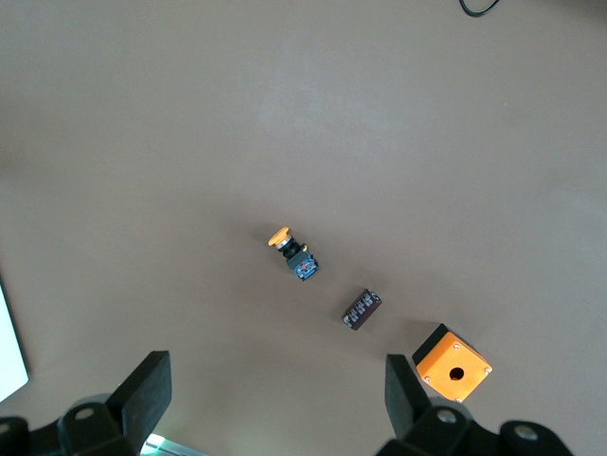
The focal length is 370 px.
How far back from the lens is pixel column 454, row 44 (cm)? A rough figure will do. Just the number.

51

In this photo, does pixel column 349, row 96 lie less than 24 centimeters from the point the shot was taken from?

no

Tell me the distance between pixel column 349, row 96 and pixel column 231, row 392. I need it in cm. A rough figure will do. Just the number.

51

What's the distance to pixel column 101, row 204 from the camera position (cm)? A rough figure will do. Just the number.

57

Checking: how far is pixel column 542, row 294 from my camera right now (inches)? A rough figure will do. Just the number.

22

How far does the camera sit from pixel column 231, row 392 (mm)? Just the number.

620

